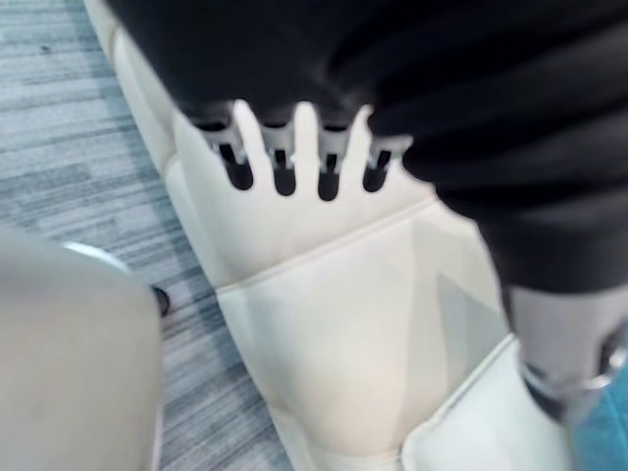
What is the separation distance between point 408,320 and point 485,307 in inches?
5.29

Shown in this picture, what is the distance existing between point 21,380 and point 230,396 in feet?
1.68

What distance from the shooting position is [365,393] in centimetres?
28.3

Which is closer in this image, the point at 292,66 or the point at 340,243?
the point at 292,66

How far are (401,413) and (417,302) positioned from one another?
112 millimetres

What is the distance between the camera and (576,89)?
3.8 centimetres

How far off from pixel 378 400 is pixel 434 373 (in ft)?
0.26

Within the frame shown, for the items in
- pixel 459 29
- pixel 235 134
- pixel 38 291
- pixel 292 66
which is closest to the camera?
pixel 459 29

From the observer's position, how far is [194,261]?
0.61m

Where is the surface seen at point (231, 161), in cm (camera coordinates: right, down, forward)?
(-3.8, -3.5, 12.5)

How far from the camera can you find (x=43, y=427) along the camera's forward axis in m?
0.14

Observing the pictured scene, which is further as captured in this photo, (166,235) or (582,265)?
(166,235)

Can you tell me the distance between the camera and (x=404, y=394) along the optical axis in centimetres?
30.1

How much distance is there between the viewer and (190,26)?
0.178ft

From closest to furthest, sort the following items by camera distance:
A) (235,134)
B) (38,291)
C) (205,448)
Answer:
(235,134) → (38,291) → (205,448)

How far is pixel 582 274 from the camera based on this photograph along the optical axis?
0.05 meters

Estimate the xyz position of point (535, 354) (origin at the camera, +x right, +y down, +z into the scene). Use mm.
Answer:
(44, 23, 62)

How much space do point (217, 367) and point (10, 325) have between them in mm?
490

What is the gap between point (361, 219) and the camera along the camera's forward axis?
0.31 meters

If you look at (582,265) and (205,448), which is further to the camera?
(205,448)

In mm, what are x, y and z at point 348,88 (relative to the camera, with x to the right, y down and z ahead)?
(5, -32, 61)

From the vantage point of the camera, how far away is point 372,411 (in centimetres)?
28.4

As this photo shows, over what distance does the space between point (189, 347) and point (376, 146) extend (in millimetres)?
598
